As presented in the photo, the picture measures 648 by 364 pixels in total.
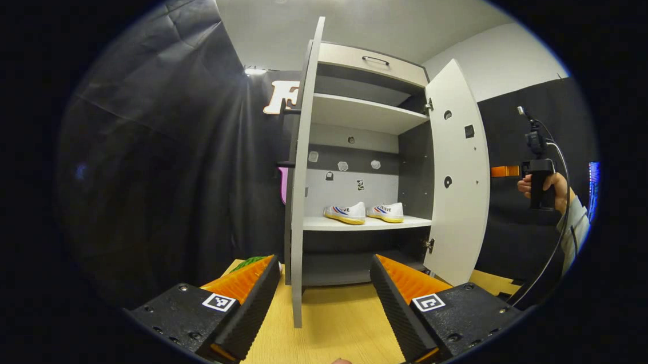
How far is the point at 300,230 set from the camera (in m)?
0.223

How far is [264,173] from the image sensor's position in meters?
0.962

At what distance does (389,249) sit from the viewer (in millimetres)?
736

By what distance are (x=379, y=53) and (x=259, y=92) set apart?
75.8 centimetres

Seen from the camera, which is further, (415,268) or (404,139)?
(404,139)

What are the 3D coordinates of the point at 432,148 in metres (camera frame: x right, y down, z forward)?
(0.385, -0.134, 0.561)

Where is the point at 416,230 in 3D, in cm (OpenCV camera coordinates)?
(35.1, 21.3, 61.5)

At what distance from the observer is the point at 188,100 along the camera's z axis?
46.9 cm

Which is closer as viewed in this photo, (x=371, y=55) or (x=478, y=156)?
(x=478, y=156)

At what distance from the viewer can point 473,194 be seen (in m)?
0.365

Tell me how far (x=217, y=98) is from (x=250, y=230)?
2.678ft

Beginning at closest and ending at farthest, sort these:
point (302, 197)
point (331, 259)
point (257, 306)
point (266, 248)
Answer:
1. point (257, 306)
2. point (302, 197)
3. point (331, 259)
4. point (266, 248)

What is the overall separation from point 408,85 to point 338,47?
1.054 feet

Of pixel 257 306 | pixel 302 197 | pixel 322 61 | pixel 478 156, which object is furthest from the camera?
pixel 322 61

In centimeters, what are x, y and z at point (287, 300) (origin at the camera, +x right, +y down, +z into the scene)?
(-12.9, 48.3, 51.4)

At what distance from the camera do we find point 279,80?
0.969 metres

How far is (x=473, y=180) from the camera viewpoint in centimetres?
36.5

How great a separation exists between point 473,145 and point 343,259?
0.628 metres

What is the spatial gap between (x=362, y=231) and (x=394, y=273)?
0.667 m

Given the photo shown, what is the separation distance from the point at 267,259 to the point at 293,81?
1.148m

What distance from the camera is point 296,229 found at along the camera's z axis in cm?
22.2

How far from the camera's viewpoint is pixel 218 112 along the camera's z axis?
73.7 centimetres

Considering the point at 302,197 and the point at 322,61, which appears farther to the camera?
the point at 322,61
